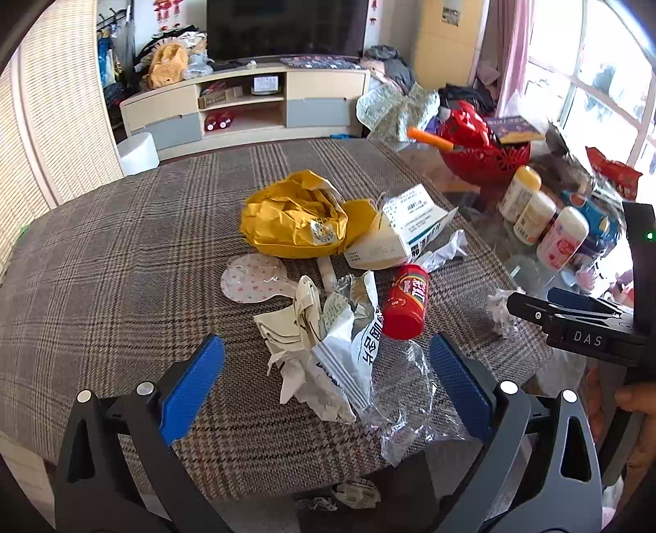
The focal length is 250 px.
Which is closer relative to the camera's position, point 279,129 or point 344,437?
point 344,437

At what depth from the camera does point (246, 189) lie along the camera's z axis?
357mm

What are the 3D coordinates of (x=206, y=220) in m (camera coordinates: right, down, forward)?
(-0.165, -0.059, 0.307)

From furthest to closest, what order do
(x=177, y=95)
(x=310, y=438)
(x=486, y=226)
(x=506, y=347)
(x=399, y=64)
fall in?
(x=399, y=64) → (x=177, y=95) → (x=486, y=226) → (x=506, y=347) → (x=310, y=438)

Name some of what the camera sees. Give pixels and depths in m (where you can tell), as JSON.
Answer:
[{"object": "crumpled yellow foil bag", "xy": [295, 217], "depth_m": 0.213}, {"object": "white printed snack wrapper", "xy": [353, 328]}, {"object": "brown plaid cloth", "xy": [123, 254], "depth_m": 0.258}]

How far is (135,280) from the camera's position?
0.770ft

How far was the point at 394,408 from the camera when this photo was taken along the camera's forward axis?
17.8 cm

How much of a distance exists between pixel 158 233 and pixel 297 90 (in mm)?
1279

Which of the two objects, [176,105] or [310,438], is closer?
[310,438]

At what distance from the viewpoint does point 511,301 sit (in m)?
0.169

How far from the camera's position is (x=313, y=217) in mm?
221

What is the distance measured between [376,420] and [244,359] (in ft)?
0.397

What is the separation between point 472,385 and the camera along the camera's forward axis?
0.223 feet

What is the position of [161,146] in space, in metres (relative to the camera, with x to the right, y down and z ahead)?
(-0.999, -0.706, 1.141)

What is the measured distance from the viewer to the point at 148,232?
0.286 meters

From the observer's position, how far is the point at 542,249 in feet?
0.991

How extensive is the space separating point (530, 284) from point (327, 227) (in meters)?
0.368

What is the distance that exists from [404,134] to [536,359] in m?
1.391
